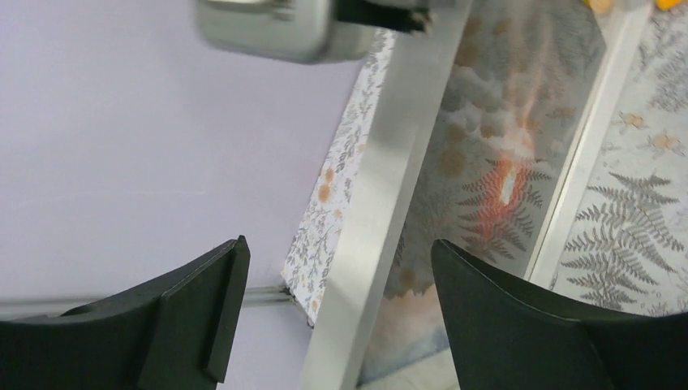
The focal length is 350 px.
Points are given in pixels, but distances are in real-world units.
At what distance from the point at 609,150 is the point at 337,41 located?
418mm

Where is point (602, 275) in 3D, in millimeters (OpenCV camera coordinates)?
(269, 80, 362)

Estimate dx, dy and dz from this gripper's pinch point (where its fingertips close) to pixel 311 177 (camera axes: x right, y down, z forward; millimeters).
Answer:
(-74, -65, 621)

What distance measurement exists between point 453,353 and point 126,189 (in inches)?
23.34

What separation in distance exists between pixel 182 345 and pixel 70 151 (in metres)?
0.55

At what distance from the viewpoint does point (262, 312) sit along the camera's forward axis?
2.562 feet

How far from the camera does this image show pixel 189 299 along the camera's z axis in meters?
0.09

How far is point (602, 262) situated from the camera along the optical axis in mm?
363

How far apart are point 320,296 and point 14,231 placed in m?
0.50

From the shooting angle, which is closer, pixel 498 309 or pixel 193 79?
pixel 498 309

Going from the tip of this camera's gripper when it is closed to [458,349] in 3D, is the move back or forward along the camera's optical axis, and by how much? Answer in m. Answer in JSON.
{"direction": "back", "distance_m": 0.035}

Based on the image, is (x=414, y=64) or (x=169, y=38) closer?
(x=414, y=64)

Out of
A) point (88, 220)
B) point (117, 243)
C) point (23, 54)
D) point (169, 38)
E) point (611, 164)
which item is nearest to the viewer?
point (611, 164)

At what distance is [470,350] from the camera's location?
104mm

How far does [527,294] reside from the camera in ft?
0.28

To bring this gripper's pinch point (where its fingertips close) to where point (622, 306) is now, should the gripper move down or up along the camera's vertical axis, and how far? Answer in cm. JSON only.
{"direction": "down", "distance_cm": 9.0}

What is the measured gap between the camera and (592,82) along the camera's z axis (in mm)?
383

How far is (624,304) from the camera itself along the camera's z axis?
1.134 ft

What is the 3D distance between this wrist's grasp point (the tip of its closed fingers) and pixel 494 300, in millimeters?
74

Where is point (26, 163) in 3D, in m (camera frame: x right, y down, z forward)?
(-0.438, -0.048, 0.473)

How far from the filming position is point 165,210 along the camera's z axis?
61.2cm

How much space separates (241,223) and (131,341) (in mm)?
674

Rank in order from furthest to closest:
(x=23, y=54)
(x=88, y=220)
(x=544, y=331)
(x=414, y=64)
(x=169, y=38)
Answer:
(x=88, y=220), (x=169, y=38), (x=23, y=54), (x=414, y=64), (x=544, y=331)

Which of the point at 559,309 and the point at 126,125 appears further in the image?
the point at 126,125

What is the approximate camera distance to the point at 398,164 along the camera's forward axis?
15.2 centimetres

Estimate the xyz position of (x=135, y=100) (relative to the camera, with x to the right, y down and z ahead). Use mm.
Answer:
(-313, -146, 515)

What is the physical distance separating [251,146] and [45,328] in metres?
0.63
